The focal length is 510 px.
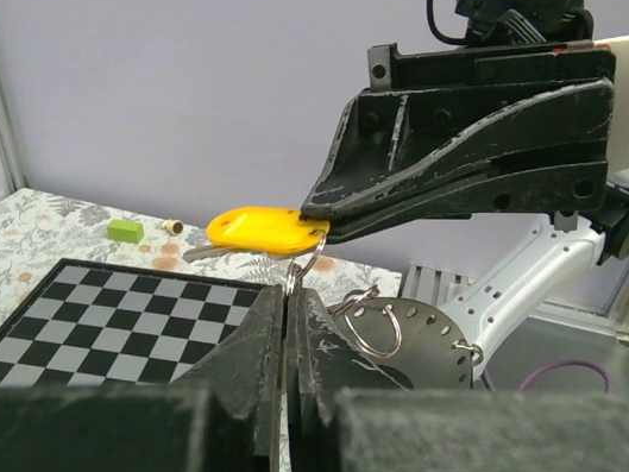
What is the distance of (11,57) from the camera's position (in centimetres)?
80.8

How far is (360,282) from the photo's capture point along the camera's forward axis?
2.509ft

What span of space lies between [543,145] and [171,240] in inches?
27.47

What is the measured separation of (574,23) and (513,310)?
278 mm

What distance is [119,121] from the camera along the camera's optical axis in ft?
2.675

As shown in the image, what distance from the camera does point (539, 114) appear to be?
186 millimetres

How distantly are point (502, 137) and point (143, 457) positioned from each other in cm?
18.2

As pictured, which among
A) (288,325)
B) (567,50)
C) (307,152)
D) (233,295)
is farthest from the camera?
(307,152)

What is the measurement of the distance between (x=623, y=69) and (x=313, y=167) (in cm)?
58.0

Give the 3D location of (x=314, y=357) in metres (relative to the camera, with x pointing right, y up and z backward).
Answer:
(0.000, -0.021, -0.090)

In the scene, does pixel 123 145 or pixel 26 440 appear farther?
pixel 123 145

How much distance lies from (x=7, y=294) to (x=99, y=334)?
182mm

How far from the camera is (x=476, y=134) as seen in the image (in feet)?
0.599

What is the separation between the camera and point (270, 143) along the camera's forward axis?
0.765 meters

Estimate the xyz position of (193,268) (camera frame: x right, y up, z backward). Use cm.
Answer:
(-18.1, -4.8, -75.8)

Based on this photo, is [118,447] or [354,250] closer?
[118,447]

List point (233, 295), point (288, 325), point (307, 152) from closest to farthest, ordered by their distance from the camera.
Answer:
point (288, 325), point (233, 295), point (307, 152)

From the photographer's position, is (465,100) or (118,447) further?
(465,100)

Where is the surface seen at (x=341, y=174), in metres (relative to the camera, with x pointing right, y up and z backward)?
(0.010, 0.023, -0.188)

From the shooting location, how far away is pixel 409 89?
21.8cm

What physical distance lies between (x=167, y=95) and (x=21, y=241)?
1.066ft

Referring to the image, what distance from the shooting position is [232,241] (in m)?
0.176

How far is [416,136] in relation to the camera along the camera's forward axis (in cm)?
21.3
